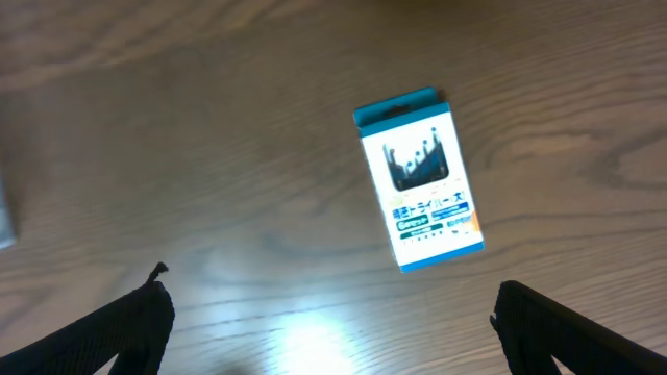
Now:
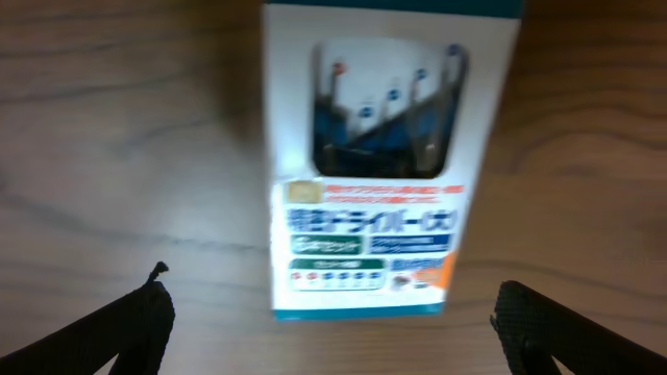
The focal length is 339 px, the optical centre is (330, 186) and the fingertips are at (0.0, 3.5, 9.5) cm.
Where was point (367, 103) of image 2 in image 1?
[408, 160]
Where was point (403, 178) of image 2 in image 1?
[433, 182]
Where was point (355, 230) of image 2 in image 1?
[423, 211]
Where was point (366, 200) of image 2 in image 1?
[421, 196]
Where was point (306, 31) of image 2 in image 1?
[378, 142]
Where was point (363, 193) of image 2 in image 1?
[419, 193]
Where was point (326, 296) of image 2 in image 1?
[423, 250]
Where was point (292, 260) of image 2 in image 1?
[400, 235]
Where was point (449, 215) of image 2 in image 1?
[461, 192]
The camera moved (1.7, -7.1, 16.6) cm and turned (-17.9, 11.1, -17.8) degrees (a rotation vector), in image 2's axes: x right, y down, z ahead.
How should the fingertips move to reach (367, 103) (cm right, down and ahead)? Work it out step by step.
In image 1: (408, 160)
Lens distortion: small
Corrected for the turn = (408, 160) rotated by (17.9, -11.1, 17.8) degrees = (366, 68)
Disparity in y = 68 - 103 = -35 px
Pixels from centre = 68 - 186 = -118 px
Depth = (focal length * move down - pixels from centre * move ahead) / disparity = (339 * (-7.1) - (-118) * 16.6) / (-35) = (-2406.9 - (-1958.8)) / (-35) = -448.1 / (-35) = 12.8 cm
Right of the camera = (x - centre x) * depth / focal length = (367 - 330) * 12.8 / 339 = 1.4 cm
Down from the camera = (y - centre y) * depth / focal length = (103 - 186) * 12.8 / 339 = -3.1 cm
From the fingertips = (right, down, depth) - fingertips = (1.4, -3.1, 12.8) - (0.0, 3.5, 9.5) = (1.4, -6.6, 3.3) cm
Between the fingers? no
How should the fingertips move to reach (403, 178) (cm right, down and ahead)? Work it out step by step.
In image 1: (433, 182)
Lens distortion: small
Corrected for the turn = (433, 182) rotated by (17.9, -11.1, 17.8) degrees = (380, 98)
Disparity in y = 98 - 178 = -80 px
Pixels from centre = 98 - 186 = -88 px
Depth = (focal length * move down - pixels from centre * move ahead) / disparity = (339 * (-7.1) - (-88) * 16.6) / (-80) = (-2406.9 - (-1460.8)) / (-80) = -946.1 / (-80) = 11.8 cm
Right of the camera = (x - centre x) * depth / focal length = (403 - 330) * 11.8 / 339 = 2.5 cm
Down from the camera = (y - centre y) * depth / focal length = (178 - 186) * 11.8 / 339 = -0.3 cm
From the fingertips = (right, down, depth) - fingertips = (2.5, -0.3, 11.8) - (0.0, 3.5, 9.5) = (2.5, -3.8, 2.3) cm
Between the fingers? no
